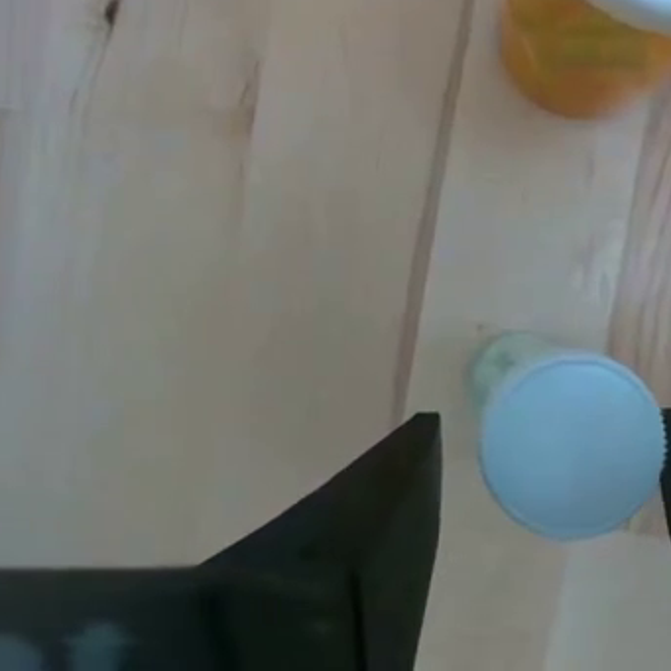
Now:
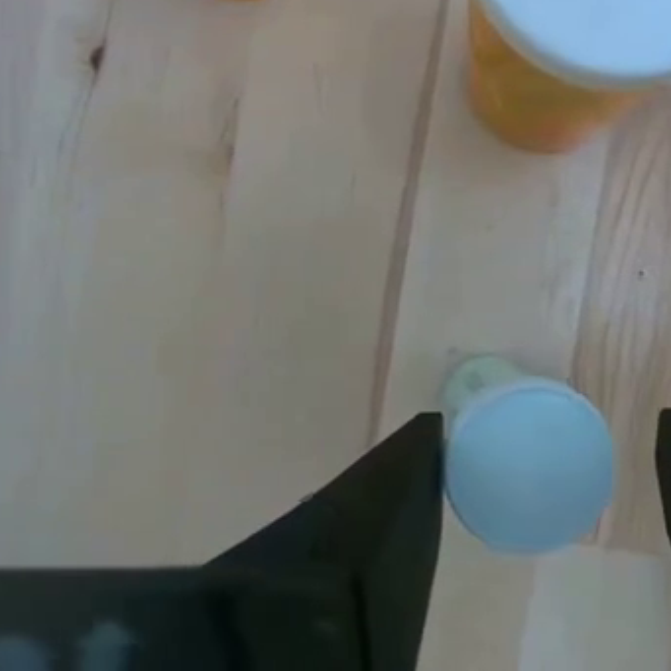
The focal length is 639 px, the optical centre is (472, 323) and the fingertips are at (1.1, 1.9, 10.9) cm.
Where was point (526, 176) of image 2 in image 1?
[561, 144]
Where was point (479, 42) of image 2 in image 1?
out of view
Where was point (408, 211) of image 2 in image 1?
[437, 182]
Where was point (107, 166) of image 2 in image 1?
[121, 127]
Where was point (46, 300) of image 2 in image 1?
[56, 270]
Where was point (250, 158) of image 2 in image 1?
[272, 123]
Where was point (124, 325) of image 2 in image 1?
[138, 298]
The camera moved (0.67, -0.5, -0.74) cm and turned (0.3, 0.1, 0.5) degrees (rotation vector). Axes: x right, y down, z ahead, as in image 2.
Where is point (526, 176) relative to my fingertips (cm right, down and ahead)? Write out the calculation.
Same point in image 1: (561, 144)
Lens distortion: small
Corrected for the turn = (561, 144) rotated by (-0.3, -0.1, -0.5) degrees = (558, 147)
Parallax in x = 558 - 526 = 32 px
Pixels from centre = 558 - 472 = 86 px
Depth = (focal length * move right - pixels from centre * move ahead) / parallax = (639 * 0.67 - 86 * (-0.74)) / 32 = (428.13 - (-63.64)) / 32 = 491.77 / 32 = 15.4 cm
Right of the camera = (x - centre x) * depth / focal length = (526 - 472) * 15.4 / 639 = 1.3 cm
Down from the camera = (y - centre y) * depth / focal length = (176 - 323) * 15.4 / 639 = -3.5 cm
Offset = (right, down, depth) - fingertips = (1.3, -3.5, 15.4) - (1.1, 1.9, 10.9) = (0.2, -5.4, 4.5) cm
Would the fingertips close on that exact spot? no
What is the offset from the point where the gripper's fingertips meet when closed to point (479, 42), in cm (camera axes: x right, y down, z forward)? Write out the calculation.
Same point in image 1: out of view, so can't triangulate
Depth ≈ 12.7 cm
Right of the camera = (x - centre x) * depth / focal length = (479 - 472) * 12.7 / 639 = 0.1 cm
Down from the camera = (y - centre y) * depth / focal length = (42 - 323) * 12.7 / 639 = -5.6 cm
Offset = (right, down, depth) - fingertips = (0.1, -5.6, 12.7) - (1.1, 1.9, 10.9) = (-1.0, -7.5, 1.8) cm
Would the fingertips close on that exact spot? no
